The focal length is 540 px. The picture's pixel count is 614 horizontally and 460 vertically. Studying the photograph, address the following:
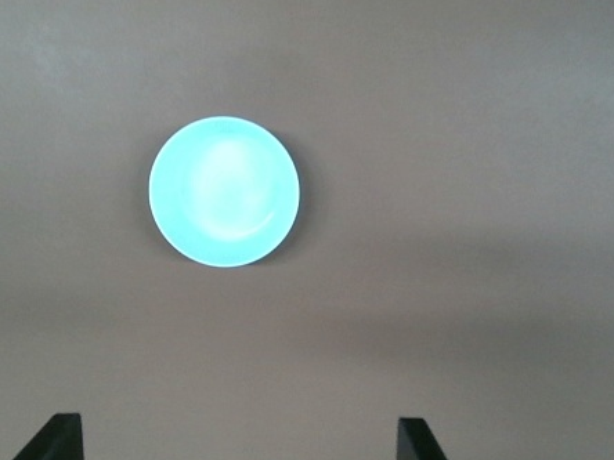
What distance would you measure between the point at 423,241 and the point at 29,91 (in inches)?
14.44

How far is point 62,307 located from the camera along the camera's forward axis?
1.582ft

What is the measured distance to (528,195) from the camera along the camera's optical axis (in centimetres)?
47.2

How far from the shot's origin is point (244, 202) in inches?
18.11

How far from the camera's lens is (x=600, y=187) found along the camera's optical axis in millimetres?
472

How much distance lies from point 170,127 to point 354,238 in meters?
0.187

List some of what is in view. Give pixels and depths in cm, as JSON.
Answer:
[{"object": "blue bowl", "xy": [226, 191], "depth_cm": 45.8}]

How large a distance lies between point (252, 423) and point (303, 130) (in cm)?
27.7

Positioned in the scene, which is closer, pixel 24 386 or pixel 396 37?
pixel 396 37

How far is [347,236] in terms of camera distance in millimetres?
476

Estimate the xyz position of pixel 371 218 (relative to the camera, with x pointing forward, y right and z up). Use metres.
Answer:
(0.473, 0.056, 0.010)

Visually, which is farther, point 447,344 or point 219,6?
point 447,344

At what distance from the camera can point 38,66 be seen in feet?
1.464

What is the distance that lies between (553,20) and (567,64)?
3.8cm

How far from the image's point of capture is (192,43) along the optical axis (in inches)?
17.55

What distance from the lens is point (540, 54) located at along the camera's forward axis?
1.486 ft

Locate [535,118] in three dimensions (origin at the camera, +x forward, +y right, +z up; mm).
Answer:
(461, 193, 95)
